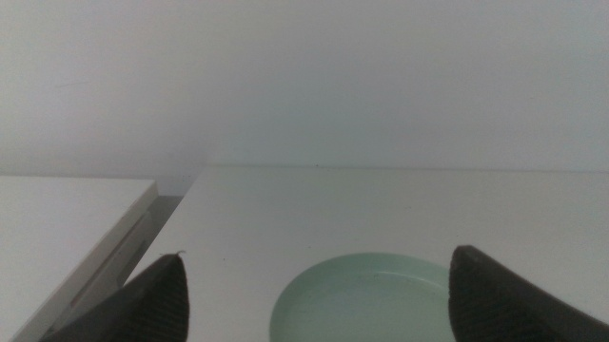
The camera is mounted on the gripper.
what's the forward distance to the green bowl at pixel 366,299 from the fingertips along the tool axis Roughly 216 millimetres.
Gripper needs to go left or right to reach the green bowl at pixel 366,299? From what I can see, right.
